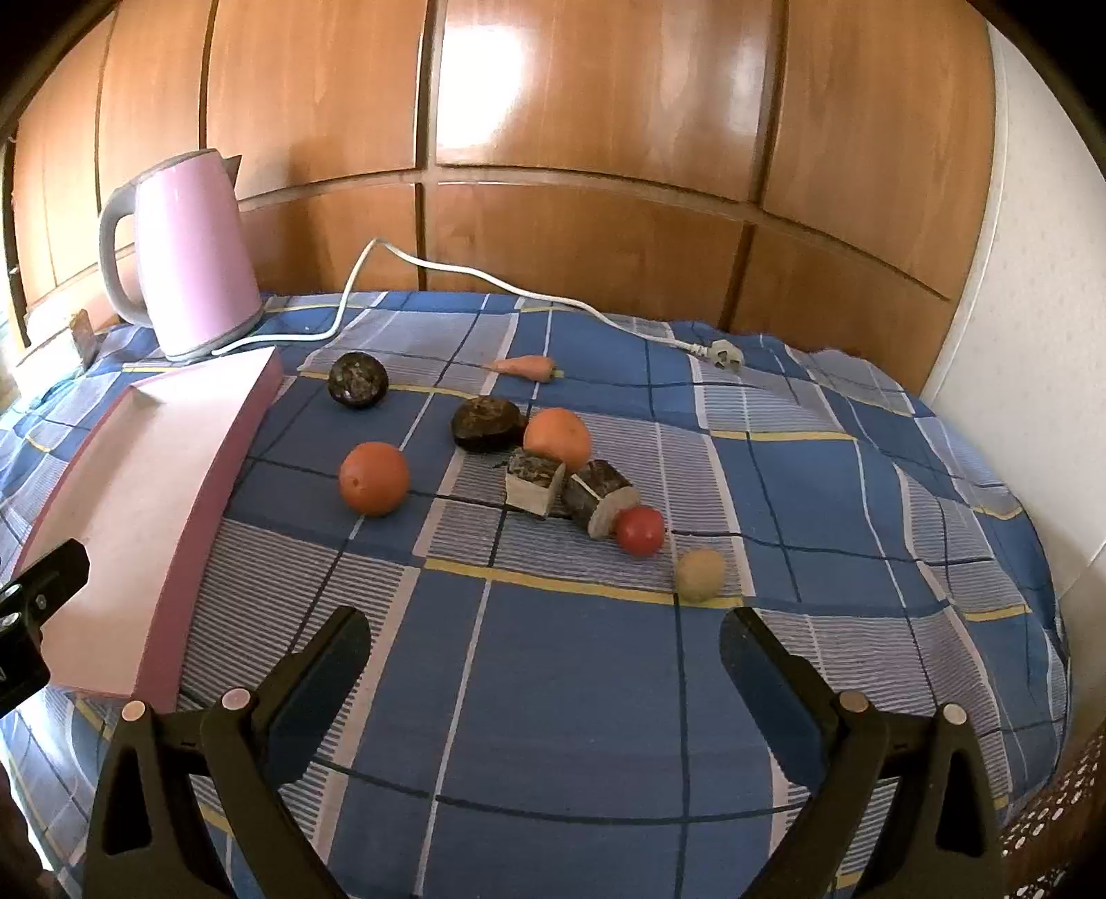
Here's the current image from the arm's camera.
Does the red tomato at (639, 529) measure less than 5 cm from side to side? Reply YES or NO. YES
How far is the small carrot at (539, 369) from where the picture was taken? Estimated at 32.8 cm.
which is nearer, the pink electric kettle at (216, 317) or the red tomato at (639, 529) The red tomato is closer.
